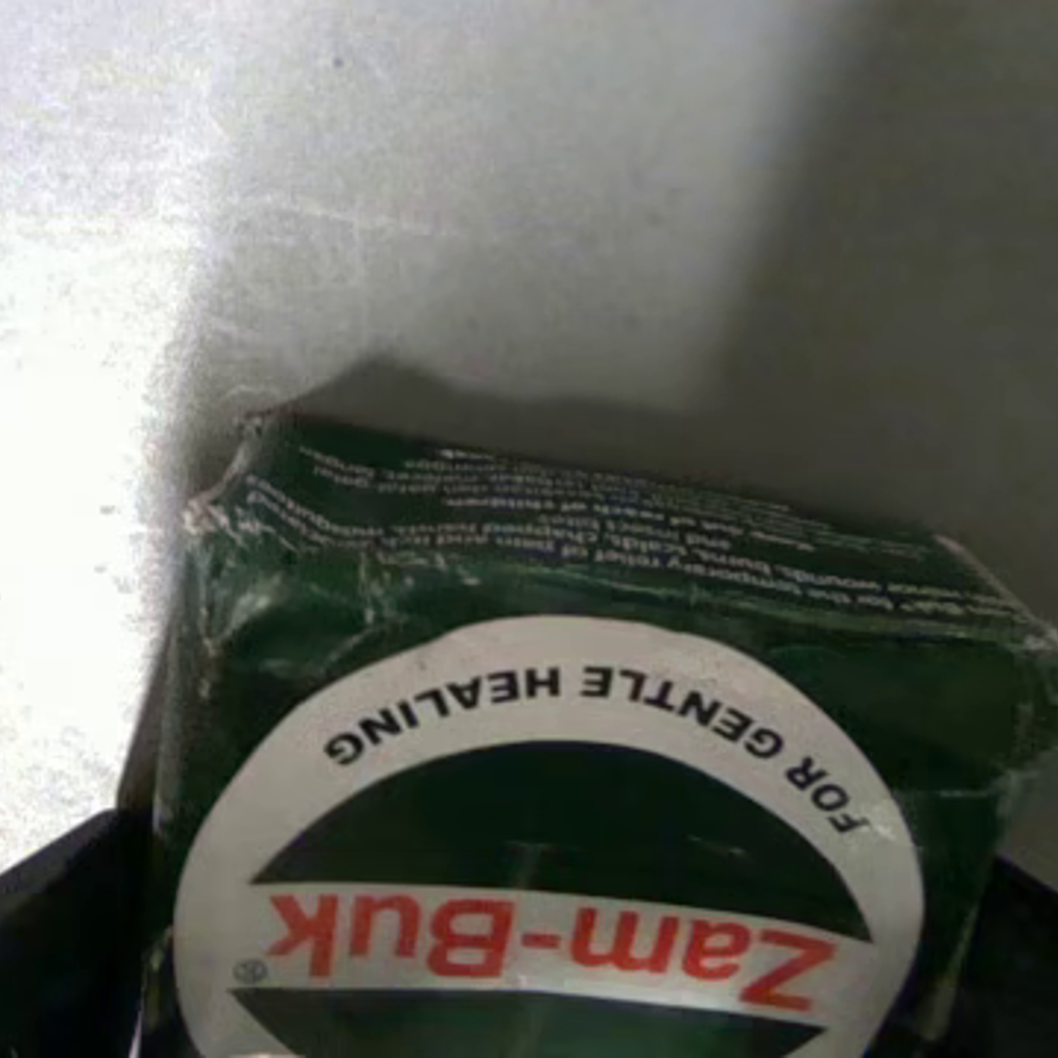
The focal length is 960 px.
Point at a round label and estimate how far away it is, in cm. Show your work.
Position in the image: (556, 850)
Edge pixels: (198, 837), (909, 837)
Span in pixels = 909 - 198 = 711 px
True span ~ 5.0 cm
Distance from the camera = focal length * true span / span in pixels = 960 * 5.0 / 711 = 6.8 cm
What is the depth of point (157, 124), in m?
0.072
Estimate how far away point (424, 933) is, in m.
0.068
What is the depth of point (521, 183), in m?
0.074
